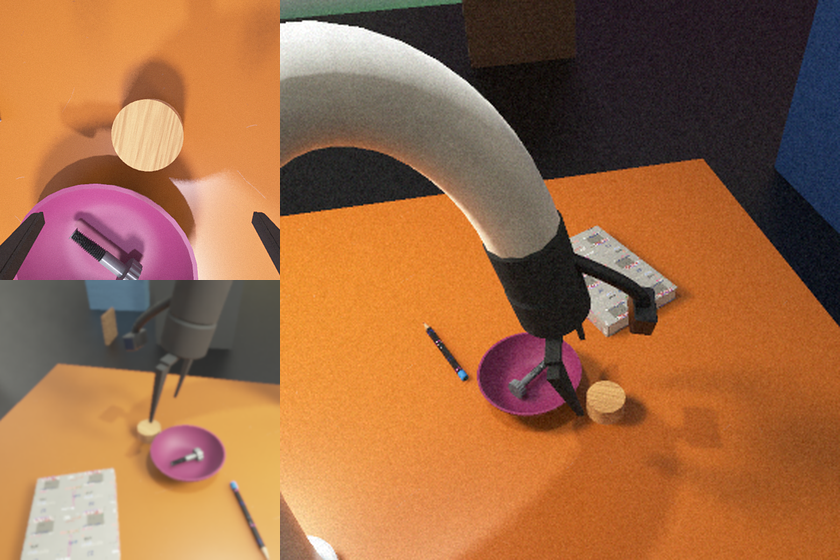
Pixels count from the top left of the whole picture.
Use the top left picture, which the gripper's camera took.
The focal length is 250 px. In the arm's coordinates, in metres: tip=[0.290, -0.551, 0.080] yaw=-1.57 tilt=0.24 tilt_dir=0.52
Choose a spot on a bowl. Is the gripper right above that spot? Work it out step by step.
Bowl: at (110, 229)
Going straight down, the gripper lands at: (162, 168)
Offset right in the image ≈ -0.040 m
Offset up in the image ≈ -0.051 m
Image right, in the arm's axes = (cos(yaw), sin(yaw)) = (cos(-1.57), sin(-1.57)) = (0.001, -1.000)
Image up, in the arm's axes = (-sin(yaw), cos(yaw)) = (1.000, 0.001)
Move = offset right × image right + offset up × image up = -0.040 × (0.001, -1.000) + (-0.051) × (1.000, 0.001) = (-0.051, 0.040) m
Goal = tip + move = (0.290, -0.551) + (-0.051, 0.040) = (0.239, -0.511) m
Length of the move = √((-0.051)² + 0.040²) = 0.065 m
Lined up (within 0.02 m)? 0.065 ≥ 0.02, so no
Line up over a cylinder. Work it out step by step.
Cylinder: at (147, 134)
Going straight down, the gripper lands at: (162, 168)
Offset right in the image ≈ -0.008 m
Offset up in the image ≈ 0.029 m
Image right, in the arm's axes = (cos(yaw), sin(yaw)) = (cos(-1.57), sin(-1.57)) = (0.001, -1.000)
Image up, in the arm's axes = (-sin(yaw), cos(yaw)) = (1.000, 0.001)
Move = offset right × image right + offset up × image up = -0.008 × (0.001, -1.000) + 0.029 × (1.000, 0.001) = (0.029, 0.008) m
Goal = tip + move = (0.290, -0.551) + (0.029, 0.008) = (0.319, -0.543) m
Length of the move = √(0.029² + 0.008²) = 0.030 m
Lined up before the move (within 0.02 m)? 0.030 ≥ 0.02, so no
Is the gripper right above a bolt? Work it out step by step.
Bolt: at (108, 259)
Going straight down, the gripper lands at: (162, 168)
Offset right in the image ≈ -0.037 m
Offset up in the image ≈ -0.066 m
Image right, in the arm's axes = (cos(yaw), sin(yaw)) = (cos(-1.57), sin(-1.57)) = (0.001, -1.000)
Image up, in the arm's axes = (-sin(yaw), cos(yaw)) = (1.000, 0.001)
Move = offset right × image right + offset up × image up = -0.037 × (0.001, -1.000) + (-0.066) × (1.000, 0.001) = (-0.066, 0.037) m
Goal = tip + move = (0.290, -0.551) + (-0.066, 0.037) = (0.224, -0.514) m
Length of the move = √((-0.066)² + 0.037²) = 0.076 m
Lined up (within 0.02 m)? 0.076 ≥ 0.02, so no
